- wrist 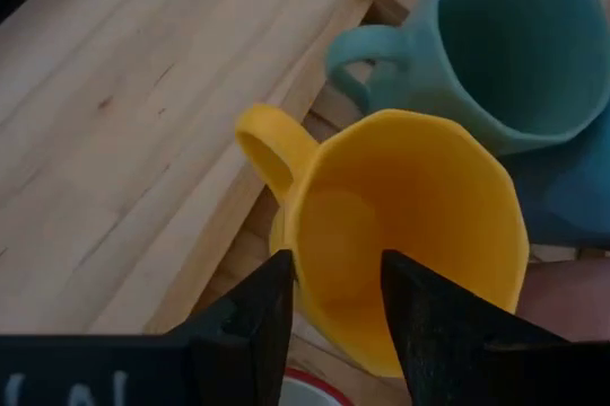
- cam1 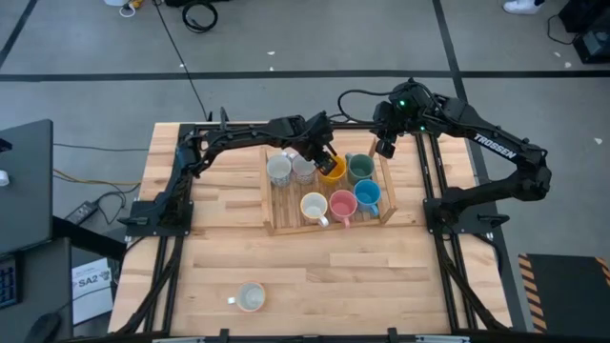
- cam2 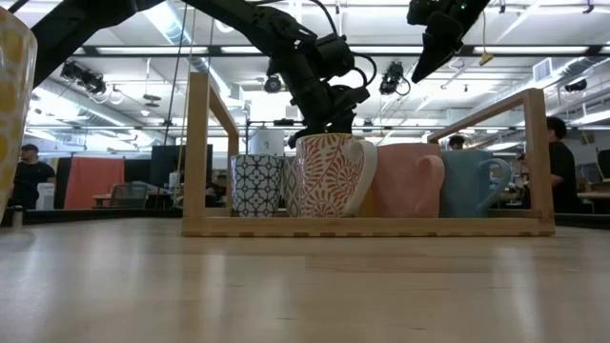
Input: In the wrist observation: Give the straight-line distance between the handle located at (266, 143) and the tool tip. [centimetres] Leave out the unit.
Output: 5.5
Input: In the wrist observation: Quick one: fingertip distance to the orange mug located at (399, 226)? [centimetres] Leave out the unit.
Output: 8.0
